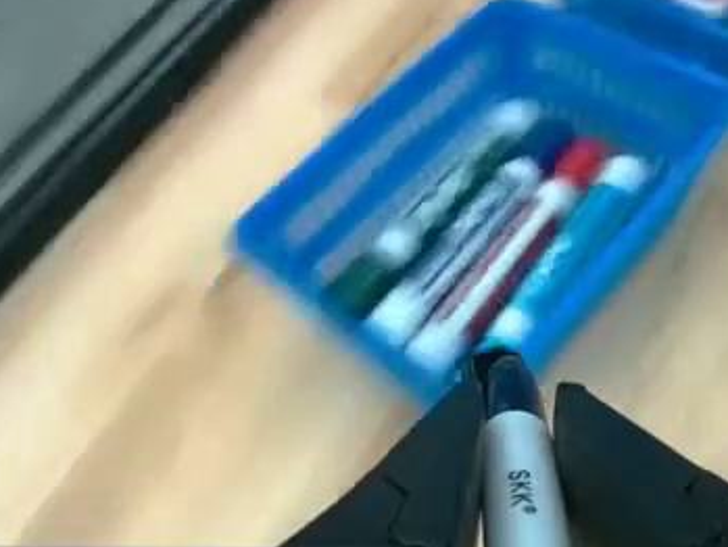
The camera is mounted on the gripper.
**Question:** Is the camera closer to the point at 28,264 than to the point at 468,351?
**Answer:** no

**Question:** Give the range difference of the point at 370,67 relative to the point at 443,441. Tell me briefly.
**Answer:** Around 27.9 cm, I think.

**Question:** the camera and the point at 84,541 more than 61 cm apart?
**Answer:** no

**Question:** What's the depth to the point at 261,155? Tell me briefly.
**Answer:** 34.6 cm from the camera.

**Question:** Along the viewing direction, how far away is the point at 149,337? Tell me briefly.
**Answer:** Around 30.4 cm.

